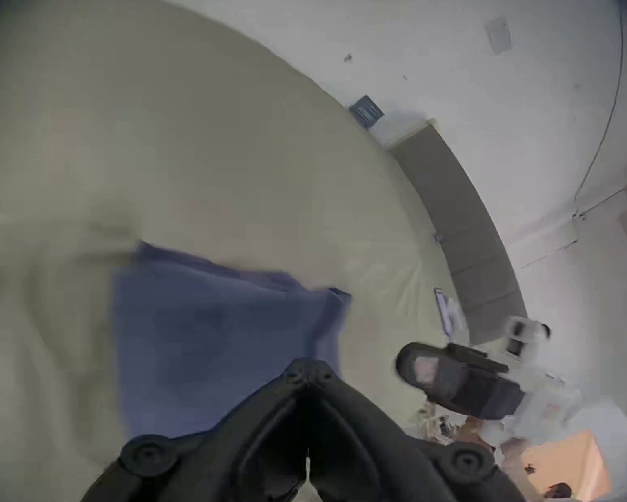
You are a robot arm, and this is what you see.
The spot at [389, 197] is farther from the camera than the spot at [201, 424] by 592 mm.
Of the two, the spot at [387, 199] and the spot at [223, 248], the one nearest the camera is the spot at [223, 248].
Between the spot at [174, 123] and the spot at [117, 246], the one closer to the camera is the spot at [117, 246].
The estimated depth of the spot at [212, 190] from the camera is 228 mm.
